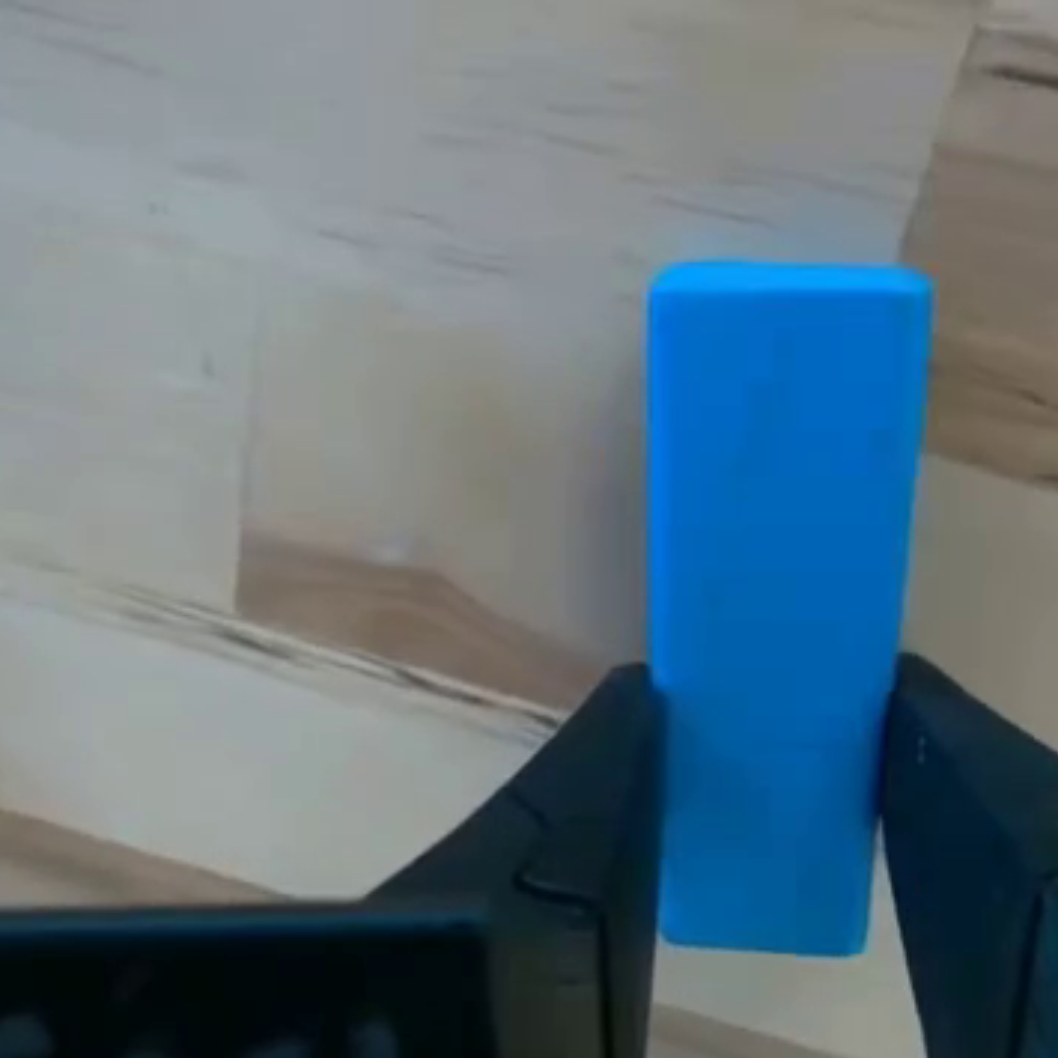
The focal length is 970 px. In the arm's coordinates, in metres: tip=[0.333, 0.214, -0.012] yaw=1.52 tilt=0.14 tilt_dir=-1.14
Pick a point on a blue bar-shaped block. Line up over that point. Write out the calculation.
Blue bar-shaped block: at (788, 537)
Spot straight below the gripper: (763, 704)
Error right in the picture ≈ 0.002 m
Error up in the picture ≈ 0.027 m
Picture right, in the arm's axes = (cos(yaw), sin(yaw)) = (cos(1.52), sin(1.52)) = (0.051, 0.999)
Picture up, in the arm's axes = (-sin(yaw), cos(yaw)) = (-0.999, 0.051)
Move = error right × picture right + error up × picture up = 0.002 × (0.051, 0.999) + 0.027 × (-0.999, 0.051) = (-0.027, 0.003) m
New position = tip + move = (0.333, 0.214) + (-0.027, 0.003) = (0.306, 0.217) m
Length of the move = √((-0.027)² + 0.003²) = 0.027 m
Lined up to begin with (within 0.02 m)? 0.027 ≥ 0.02, so no
